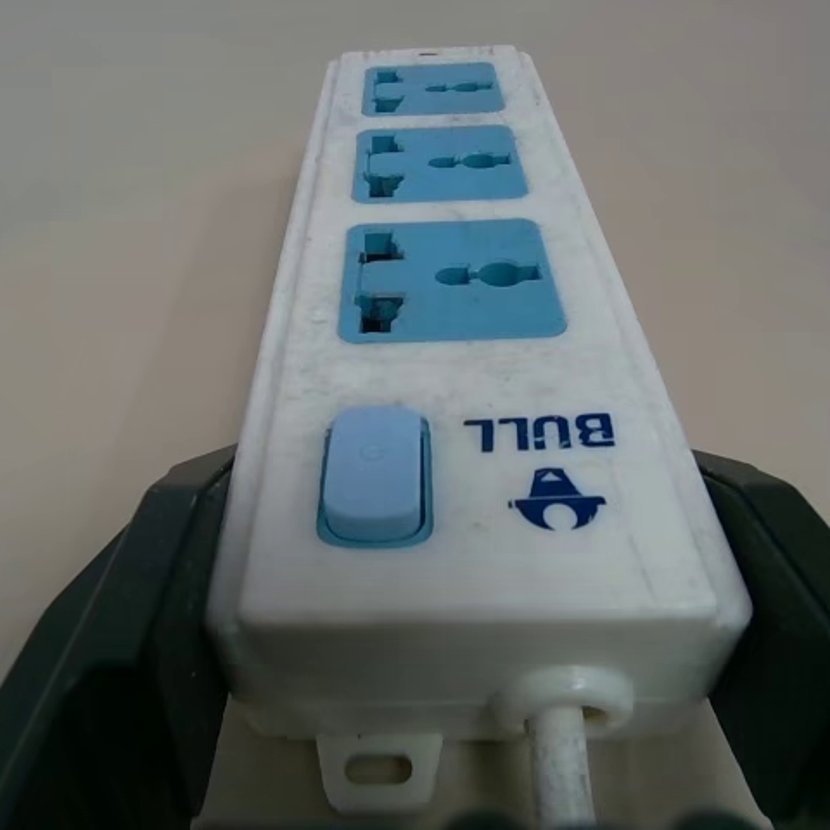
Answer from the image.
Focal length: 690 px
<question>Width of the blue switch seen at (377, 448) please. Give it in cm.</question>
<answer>approx. 1.1 centimetres</answer>
